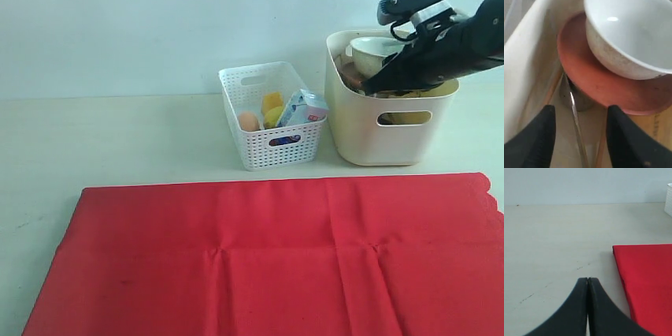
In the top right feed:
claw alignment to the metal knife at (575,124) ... Left by 0.007 metres, then down by 0.099 metres
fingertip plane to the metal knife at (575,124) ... 0.125 metres
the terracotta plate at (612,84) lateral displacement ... Right by 0.030 metres
